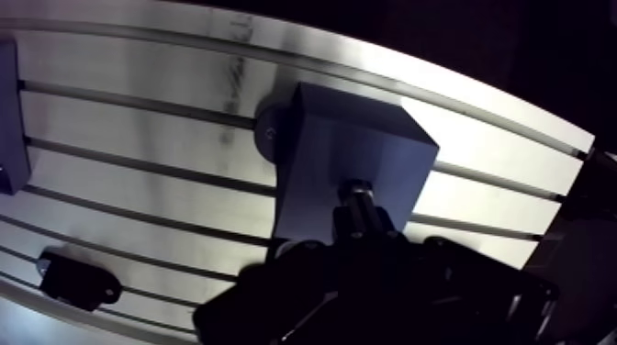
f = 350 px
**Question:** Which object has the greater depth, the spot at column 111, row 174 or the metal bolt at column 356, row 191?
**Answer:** The spot at column 111, row 174

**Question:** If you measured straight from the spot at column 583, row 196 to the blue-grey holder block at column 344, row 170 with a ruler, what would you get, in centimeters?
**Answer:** 188cm

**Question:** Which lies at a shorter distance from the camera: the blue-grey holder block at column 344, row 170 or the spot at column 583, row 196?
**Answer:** The blue-grey holder block at column 344, row 170

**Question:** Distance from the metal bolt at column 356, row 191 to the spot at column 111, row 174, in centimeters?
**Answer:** 20cm

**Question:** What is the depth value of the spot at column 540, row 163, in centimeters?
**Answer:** 26cm

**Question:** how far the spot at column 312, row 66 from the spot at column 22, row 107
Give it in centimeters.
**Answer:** 24cm

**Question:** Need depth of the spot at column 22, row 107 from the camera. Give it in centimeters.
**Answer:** 22cm

